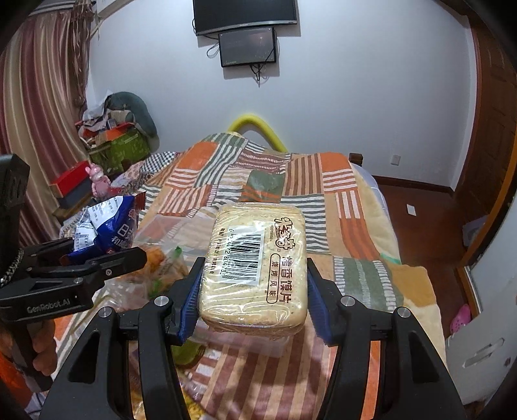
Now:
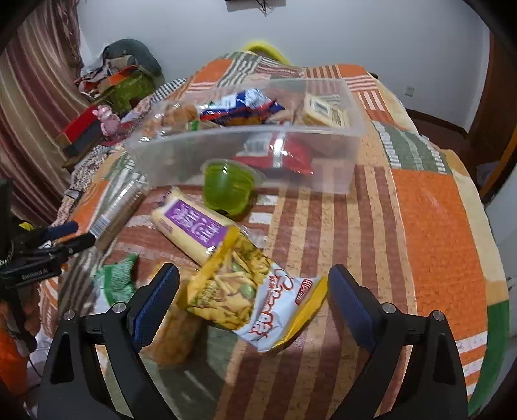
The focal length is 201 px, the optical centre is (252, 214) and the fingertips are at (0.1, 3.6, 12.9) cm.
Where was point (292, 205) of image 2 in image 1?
[231, 363]
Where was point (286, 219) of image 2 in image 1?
[223, 375]
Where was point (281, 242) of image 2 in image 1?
[217, 393]
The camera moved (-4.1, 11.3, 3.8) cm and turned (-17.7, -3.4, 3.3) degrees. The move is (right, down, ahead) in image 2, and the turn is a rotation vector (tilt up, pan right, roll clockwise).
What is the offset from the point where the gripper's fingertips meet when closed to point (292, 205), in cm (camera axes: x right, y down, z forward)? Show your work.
Match in image 1: (231, 363)
Lens distortion: too large to triangulate
Estimated depth ≈ 18.2 cm
Right of the camera = (x - centre x) × depth / focal length = (292 - 252) × 18.2 / 201 = 3.6 cm
Down from the camera = (y - centre y) × depth / focal length = (205 - 214) × 18.2 / 201 = -0.8 cm
From the fingertips = (right, down, depth) - fingertips = (3.6, -0.8, 18.2) - (0.1, 3.6, 12.9) = (3.5, -4.4, 5.3) cm
Between the fingers? no
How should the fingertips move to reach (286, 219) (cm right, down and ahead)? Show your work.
Match in image 1: (223, 375)
Lens distortion: too large to triangulate
Estimated depth ≈ 17.2 cm
Right of the camera = (x - centre x) × depth / focal length = (286 - 252) × 17.2 / 201 = 2.9 cm
Down from the camera = (y - centre y) × depth / focal length = (219 - 214) × 17.2 / 201 = 0.4 cm
From the fingertips = (right, down, depth) - fingertips = (2.9, 0.4, 17.2) - (0.1, 3.6, 12.9) = (2.8, -3.2, 4.3) cm
Between the fingers? no
